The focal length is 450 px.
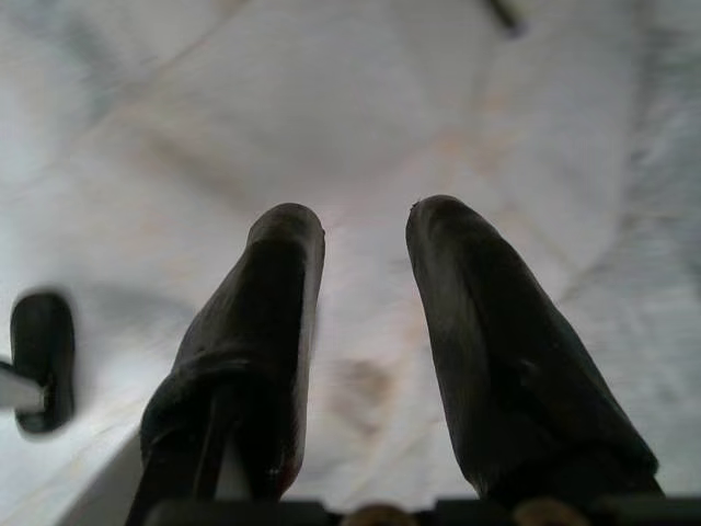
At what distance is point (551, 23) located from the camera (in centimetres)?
83.7

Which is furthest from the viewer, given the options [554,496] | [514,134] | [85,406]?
[514,134]

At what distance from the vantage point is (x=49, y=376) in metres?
0.574

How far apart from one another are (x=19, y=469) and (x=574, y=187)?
980 millimetres

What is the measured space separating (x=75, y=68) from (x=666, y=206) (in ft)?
3.344

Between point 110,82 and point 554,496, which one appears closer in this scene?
point 554,496

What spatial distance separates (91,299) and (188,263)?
137 mm

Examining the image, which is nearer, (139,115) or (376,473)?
(139,115)

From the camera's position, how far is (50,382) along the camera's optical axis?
1.885 feet

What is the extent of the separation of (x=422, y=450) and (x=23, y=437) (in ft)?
1.828

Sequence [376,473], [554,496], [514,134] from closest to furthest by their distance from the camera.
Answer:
[554,496]
[376,473]
[514,134]

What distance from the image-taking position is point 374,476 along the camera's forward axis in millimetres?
672

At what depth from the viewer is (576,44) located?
2.761ft

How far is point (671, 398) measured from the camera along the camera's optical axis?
2.689 ft

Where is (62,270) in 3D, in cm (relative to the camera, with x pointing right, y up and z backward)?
(-38.7, -1.6, -60.0)

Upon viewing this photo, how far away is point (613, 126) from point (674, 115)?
124 millimetres

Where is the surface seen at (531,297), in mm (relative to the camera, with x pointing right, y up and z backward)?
(28, -6, -69)

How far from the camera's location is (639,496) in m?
0.060

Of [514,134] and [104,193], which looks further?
[514,134]

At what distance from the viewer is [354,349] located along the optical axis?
2.163 ft

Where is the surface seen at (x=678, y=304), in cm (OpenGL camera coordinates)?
(61.5, -8.6, -83.1)

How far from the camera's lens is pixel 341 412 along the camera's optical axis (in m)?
0.663

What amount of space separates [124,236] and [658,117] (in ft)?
3.160
